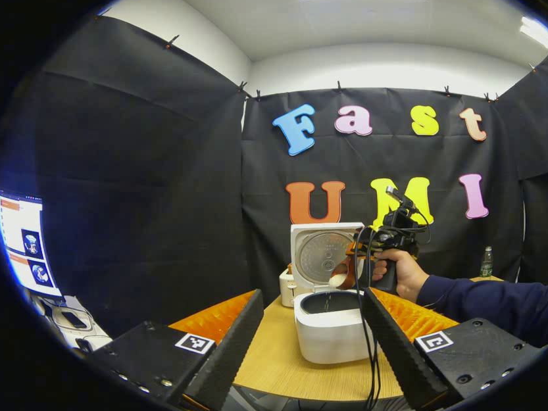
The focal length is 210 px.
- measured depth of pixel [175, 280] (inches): 29.3
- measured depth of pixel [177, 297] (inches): 28.8
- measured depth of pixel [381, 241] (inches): 12.9
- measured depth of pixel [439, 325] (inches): 2.6
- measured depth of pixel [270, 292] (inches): 42.3
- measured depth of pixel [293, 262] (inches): 22.9
